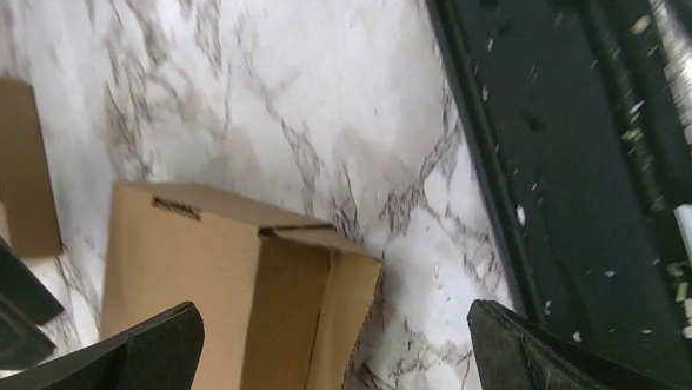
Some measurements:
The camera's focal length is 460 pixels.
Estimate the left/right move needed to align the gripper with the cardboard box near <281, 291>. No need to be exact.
left: 2 centimetres
